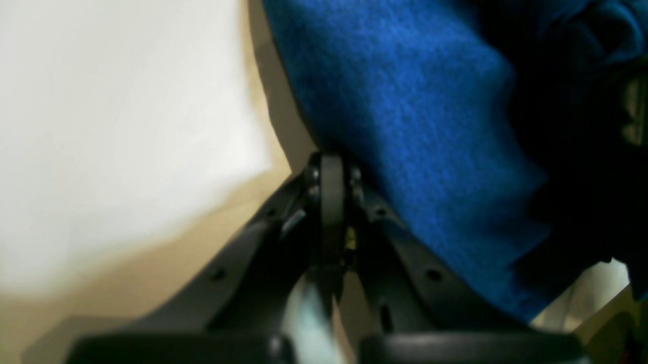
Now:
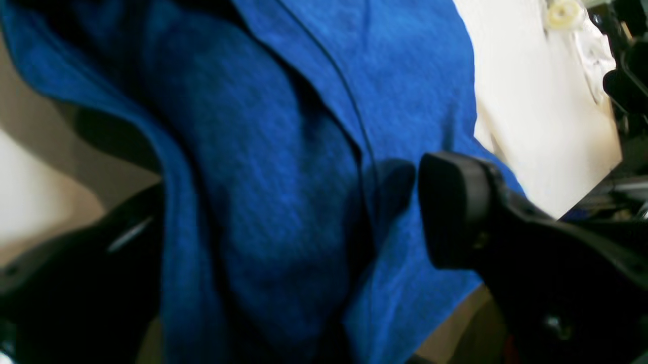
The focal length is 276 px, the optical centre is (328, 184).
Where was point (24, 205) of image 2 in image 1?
[195, 194]
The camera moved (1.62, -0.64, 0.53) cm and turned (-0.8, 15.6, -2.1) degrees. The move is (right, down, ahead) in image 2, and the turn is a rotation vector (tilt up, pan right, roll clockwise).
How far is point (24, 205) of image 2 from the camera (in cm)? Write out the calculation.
Same point in image 1: (195, 194)
Lens distortion: too large to triangulate
Estimated depth ≈ 8.3 cm
